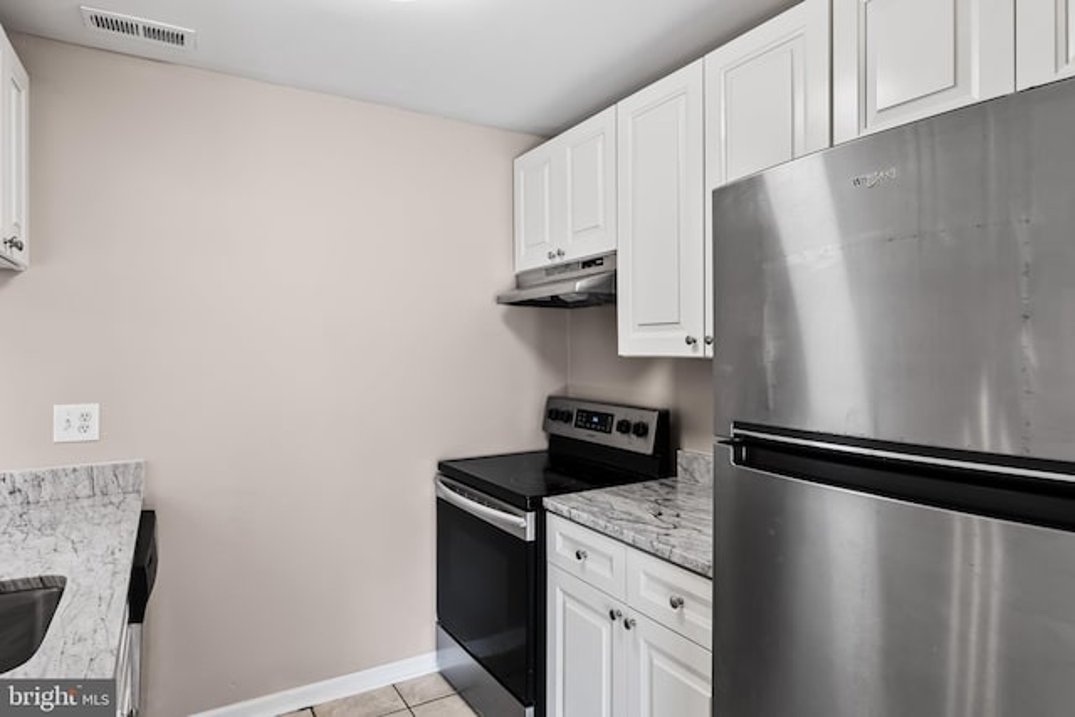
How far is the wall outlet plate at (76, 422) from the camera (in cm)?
196.6
